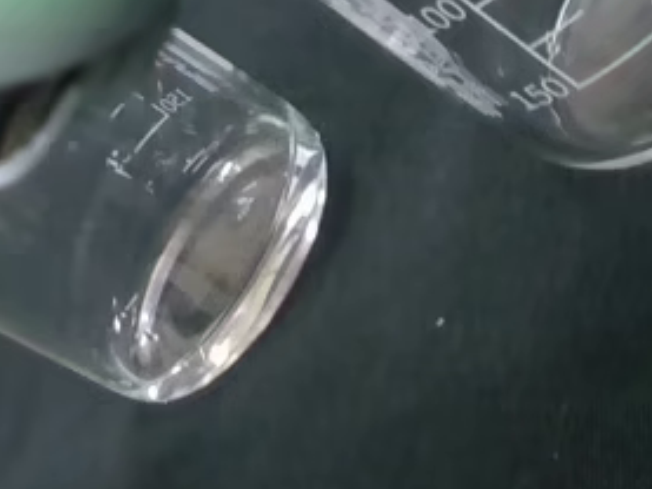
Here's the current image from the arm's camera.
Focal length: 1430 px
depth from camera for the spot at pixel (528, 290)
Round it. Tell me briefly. Maybe 19 cm.
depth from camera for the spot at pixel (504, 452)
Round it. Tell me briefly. Maybe 18 cm.
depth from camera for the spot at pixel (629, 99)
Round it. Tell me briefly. Maybe 18 cm.
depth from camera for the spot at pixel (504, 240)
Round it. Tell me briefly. Maybe 20 cm.
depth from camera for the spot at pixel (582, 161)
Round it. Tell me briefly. Maybe 19 cm.
